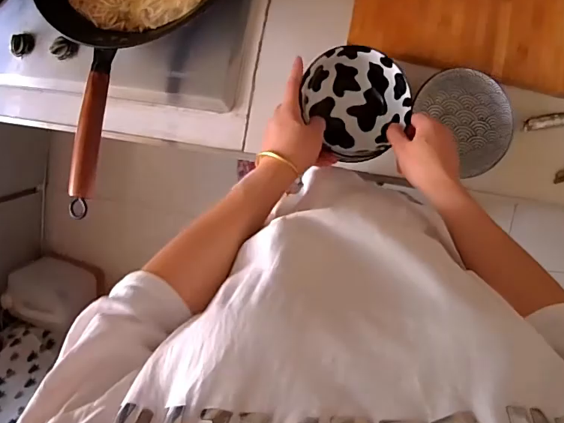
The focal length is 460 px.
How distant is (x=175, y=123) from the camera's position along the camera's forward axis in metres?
0.69

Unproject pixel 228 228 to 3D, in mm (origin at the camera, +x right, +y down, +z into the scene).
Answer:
(-51, 16, 435)

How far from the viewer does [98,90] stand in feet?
1.68

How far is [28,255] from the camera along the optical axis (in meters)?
1.35

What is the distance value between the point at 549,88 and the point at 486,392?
0.59 metres

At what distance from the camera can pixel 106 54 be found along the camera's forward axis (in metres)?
0.51

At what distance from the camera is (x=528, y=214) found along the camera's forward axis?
1408 mm

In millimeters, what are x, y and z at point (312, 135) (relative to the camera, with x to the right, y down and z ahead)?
(34, -86, 518)

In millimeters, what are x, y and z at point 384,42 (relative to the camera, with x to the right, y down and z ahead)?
(148, -246, 630)

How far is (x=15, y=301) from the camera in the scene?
1.18 meters

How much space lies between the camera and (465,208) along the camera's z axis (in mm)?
449

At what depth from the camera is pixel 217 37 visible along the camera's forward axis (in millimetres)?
713

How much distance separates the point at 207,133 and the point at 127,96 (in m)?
0.14

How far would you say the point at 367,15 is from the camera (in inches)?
24.55

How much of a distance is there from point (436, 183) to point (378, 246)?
168 millimetres
